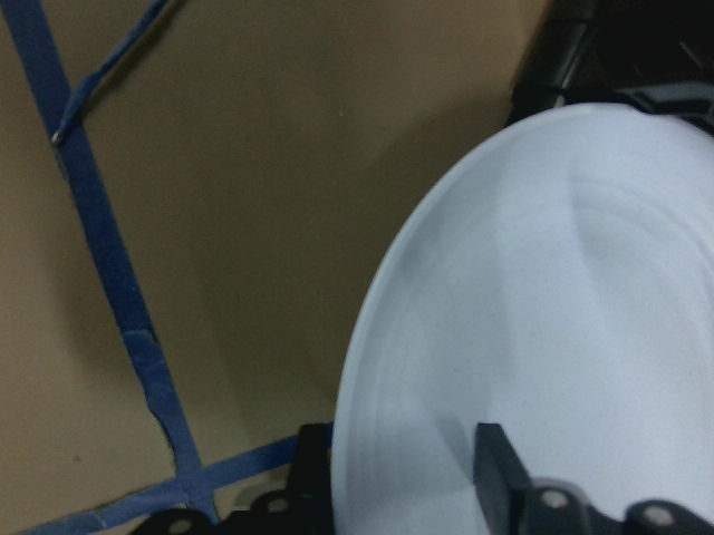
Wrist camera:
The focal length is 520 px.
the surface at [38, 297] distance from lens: 155 mm
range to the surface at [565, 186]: 163 mm
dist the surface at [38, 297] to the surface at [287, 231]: 77 mm
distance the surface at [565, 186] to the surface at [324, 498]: 116 mm
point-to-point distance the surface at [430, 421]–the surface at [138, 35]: 143 mm
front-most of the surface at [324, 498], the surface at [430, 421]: The surface at [324, 498]
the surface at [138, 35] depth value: 150 mm
